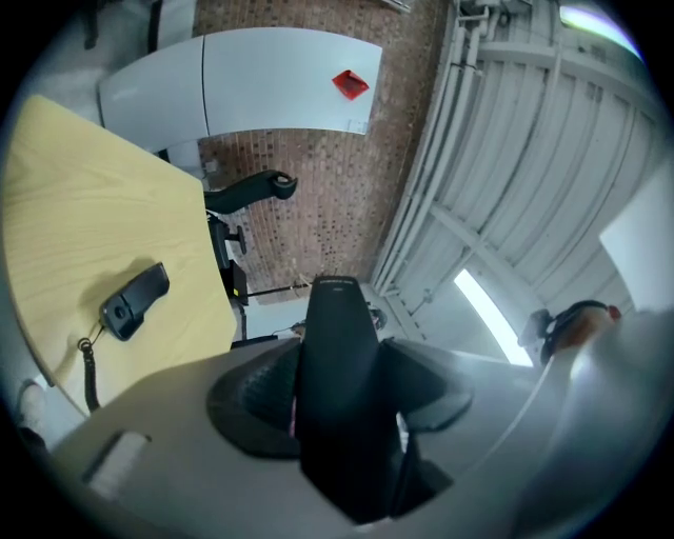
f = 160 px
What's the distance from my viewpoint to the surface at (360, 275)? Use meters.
It's about 2.872 meters away.

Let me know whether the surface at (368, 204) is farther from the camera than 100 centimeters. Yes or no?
Yes

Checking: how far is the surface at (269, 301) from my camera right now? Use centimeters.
Roughly 256.6 centimeters.

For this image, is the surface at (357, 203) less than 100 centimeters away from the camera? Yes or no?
No

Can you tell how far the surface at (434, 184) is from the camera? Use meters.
Maybe 1.359 meters.

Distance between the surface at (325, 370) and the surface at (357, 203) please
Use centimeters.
Around 184.0 centimeters.

